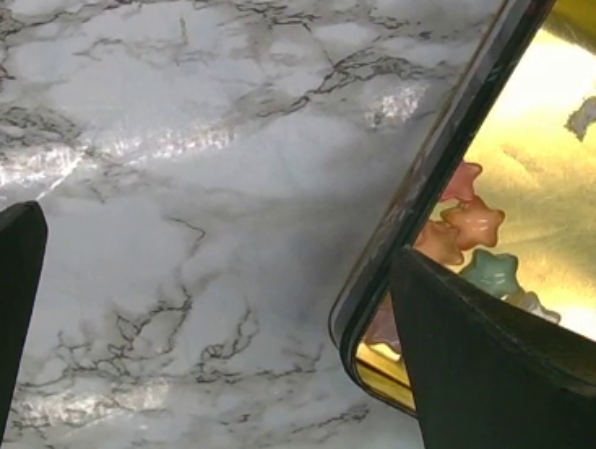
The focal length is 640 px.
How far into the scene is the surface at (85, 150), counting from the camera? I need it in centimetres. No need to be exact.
approximately 24 centimetres

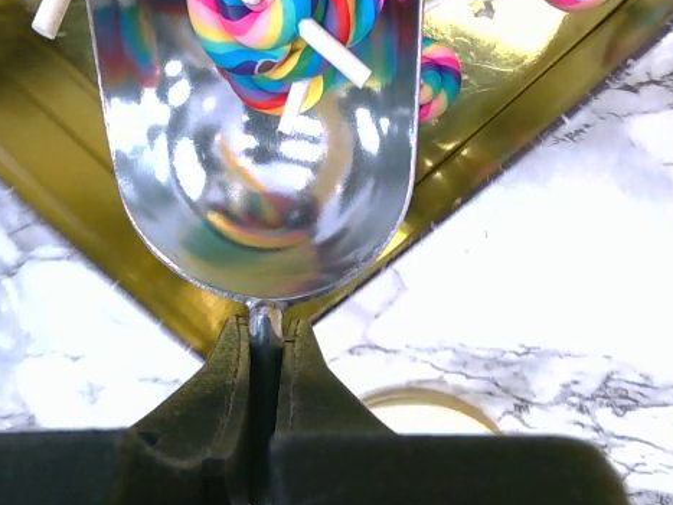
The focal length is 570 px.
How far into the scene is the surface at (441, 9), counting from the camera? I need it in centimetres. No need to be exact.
approximately 18 centimetres

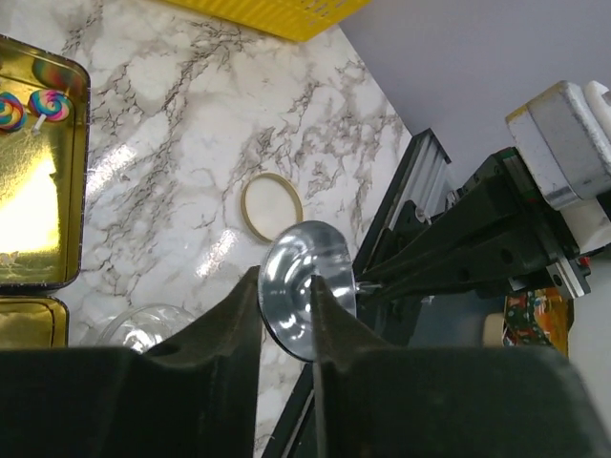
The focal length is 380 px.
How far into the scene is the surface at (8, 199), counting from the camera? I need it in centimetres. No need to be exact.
approximately 27 centimetres

